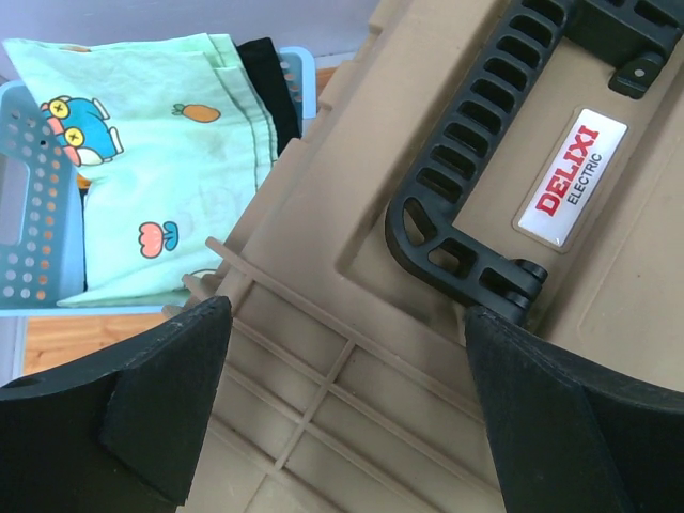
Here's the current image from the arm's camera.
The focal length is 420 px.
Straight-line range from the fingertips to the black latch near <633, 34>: 164 mm.
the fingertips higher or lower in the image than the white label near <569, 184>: Lower.
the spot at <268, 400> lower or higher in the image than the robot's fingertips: Lower.
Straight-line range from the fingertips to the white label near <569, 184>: 112 mm.
